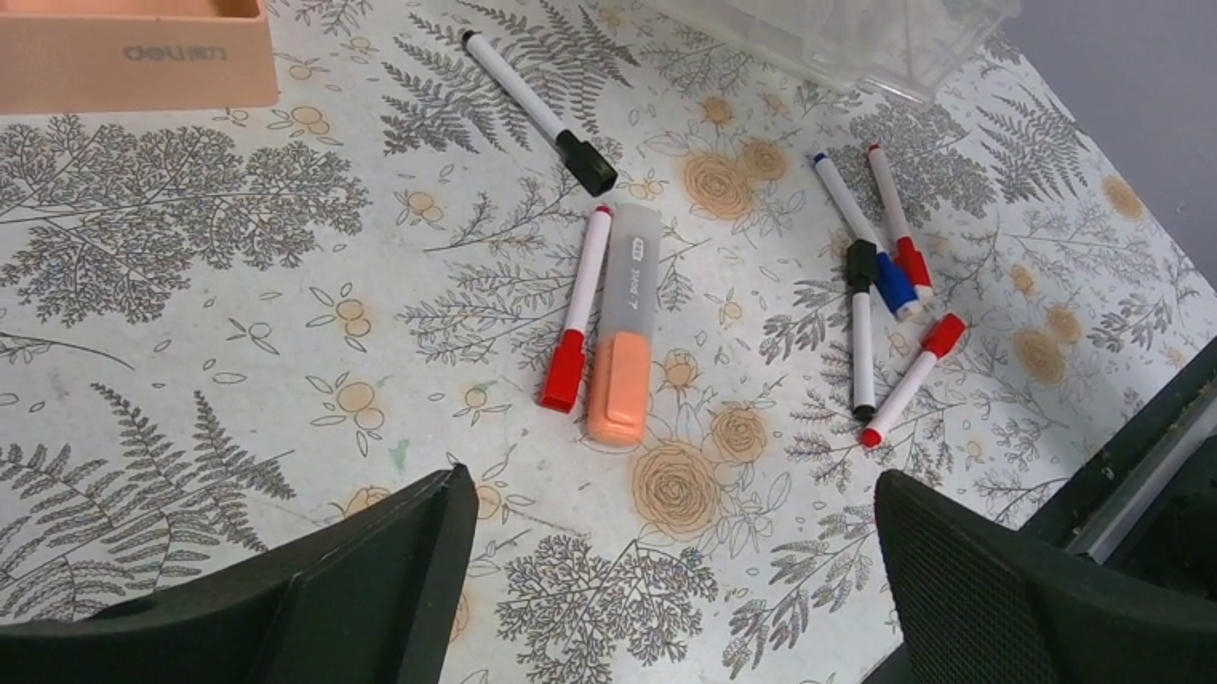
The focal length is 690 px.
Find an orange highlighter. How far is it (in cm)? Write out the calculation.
Location: (621, 360)
Edges: (598, 322), (652, 326)
Span in the image = √((652 − 598)² + (326 − 322)²) = 54 px
Real span ≈ 2.3 cm
Depth = focal length × real span / span in the image = 690 × 2.3 / 54 = 29.4 cm
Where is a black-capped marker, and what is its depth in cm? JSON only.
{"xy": [522, 93], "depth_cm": 33.2}
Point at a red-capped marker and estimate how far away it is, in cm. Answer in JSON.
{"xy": [573, 312], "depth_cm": 29.2}
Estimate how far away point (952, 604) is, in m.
0.106
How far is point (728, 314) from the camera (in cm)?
33.6
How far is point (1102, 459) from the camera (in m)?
0.402
